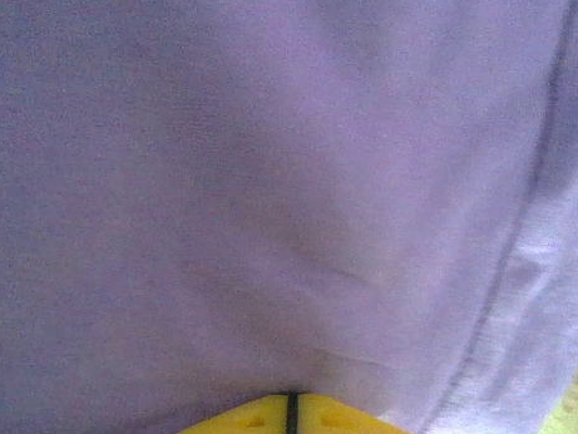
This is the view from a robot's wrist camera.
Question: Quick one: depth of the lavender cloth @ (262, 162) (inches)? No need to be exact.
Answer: The lavender cloth @ (262, 162) sits about 3 in away.

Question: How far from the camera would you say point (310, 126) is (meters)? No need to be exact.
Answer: About 0.08 m from the camera.

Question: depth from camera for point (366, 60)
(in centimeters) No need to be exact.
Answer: The depth is 8 cm.

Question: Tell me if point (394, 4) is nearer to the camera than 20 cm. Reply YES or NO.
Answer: YES

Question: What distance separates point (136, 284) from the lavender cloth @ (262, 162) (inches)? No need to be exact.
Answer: Approximately 1 in.

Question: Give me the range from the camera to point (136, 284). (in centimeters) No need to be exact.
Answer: That's 7 cm.

